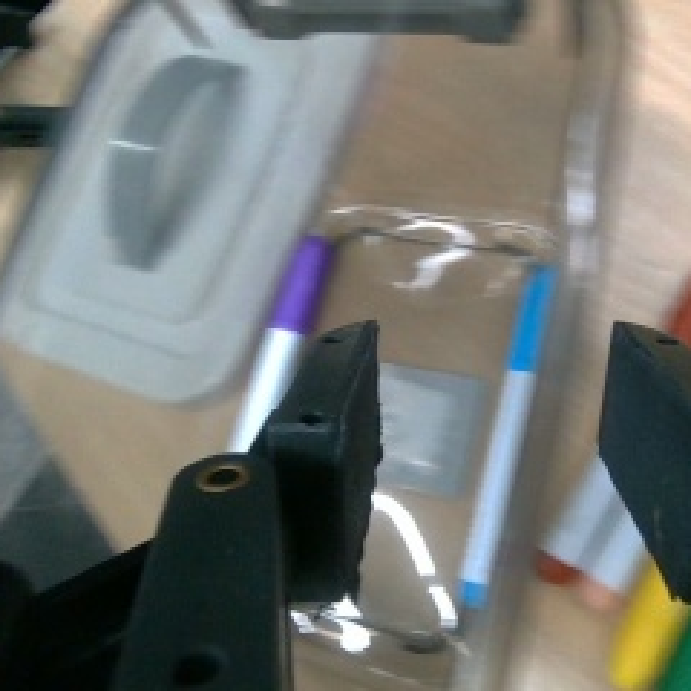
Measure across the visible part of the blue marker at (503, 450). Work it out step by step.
Physical span ≈ 13.8 cm
Edge pixels: (469, 606), (545, 266)
Span in the image = √((545 - 469)² + (606 - 266)²) = 348 px
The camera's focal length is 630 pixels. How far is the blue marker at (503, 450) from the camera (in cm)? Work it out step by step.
Distance = focal length · physical span / span in the image = 630 · 13.8 / 348 = 25.0 cm
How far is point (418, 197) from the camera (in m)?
0.299
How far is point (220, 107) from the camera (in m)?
0.335
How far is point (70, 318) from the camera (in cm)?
32.5
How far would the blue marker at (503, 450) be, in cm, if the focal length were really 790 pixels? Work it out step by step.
Distance = focal length · physical span / span in the image = 790 · 13.8 / 348 = 31.3 cm
